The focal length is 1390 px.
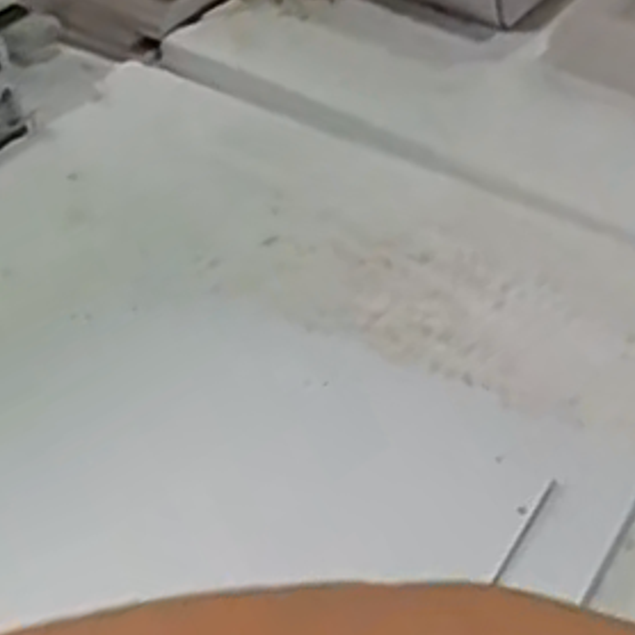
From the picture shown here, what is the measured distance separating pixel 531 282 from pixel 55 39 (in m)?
0.34

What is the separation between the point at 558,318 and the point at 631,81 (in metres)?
0.21

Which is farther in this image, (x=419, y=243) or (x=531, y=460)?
(x=419, y=243)

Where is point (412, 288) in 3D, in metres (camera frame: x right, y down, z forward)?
(0.042, -0.013, 0.619)

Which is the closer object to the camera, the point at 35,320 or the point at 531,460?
the point at 531,460

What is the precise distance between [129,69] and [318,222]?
0.565 feet

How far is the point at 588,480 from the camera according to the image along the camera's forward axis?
0.52m

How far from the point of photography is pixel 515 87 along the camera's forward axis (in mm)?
768

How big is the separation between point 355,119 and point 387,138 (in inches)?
0.94

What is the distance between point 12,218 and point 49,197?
2.2 centimetres

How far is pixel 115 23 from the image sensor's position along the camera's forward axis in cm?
79.8

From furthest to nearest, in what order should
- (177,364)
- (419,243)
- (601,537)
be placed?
1. (419,243)
2. (177,364)
3. (601,537)

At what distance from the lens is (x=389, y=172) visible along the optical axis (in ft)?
2.25

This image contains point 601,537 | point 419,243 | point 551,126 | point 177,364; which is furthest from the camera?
point 551,126

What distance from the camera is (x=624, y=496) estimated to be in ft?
1.69

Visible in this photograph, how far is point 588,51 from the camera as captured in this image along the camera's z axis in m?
0.77

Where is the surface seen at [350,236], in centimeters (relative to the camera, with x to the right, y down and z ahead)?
(1.5, -3.8, 64.5)

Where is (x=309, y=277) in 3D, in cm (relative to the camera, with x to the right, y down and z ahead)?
(-0.4, -1.8, 62.4)

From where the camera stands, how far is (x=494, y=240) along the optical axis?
0.65 meters

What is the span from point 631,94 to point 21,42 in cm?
34.8

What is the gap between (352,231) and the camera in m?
0.65

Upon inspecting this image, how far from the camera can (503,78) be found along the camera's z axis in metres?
0.78

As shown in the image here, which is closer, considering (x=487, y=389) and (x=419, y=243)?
(x=487, y=389)
